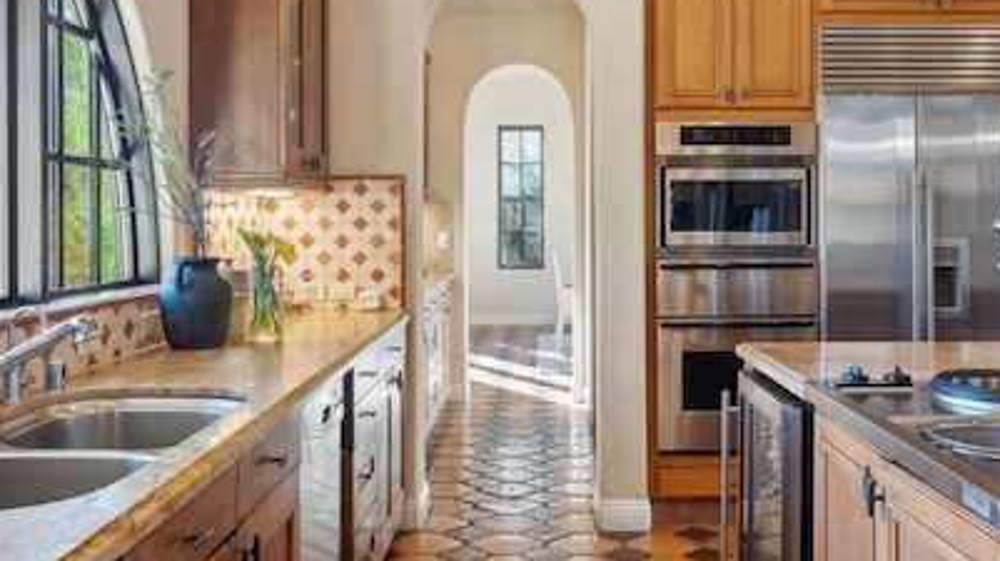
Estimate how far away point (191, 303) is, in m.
2.54
